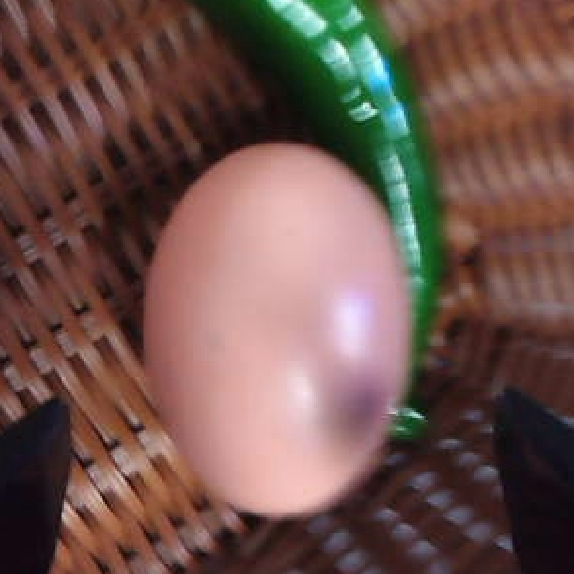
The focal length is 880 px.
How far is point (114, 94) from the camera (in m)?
0.165
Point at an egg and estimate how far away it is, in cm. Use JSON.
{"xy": [278, 287], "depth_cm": 13.0}
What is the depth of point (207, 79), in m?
0.171
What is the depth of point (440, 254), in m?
0.163
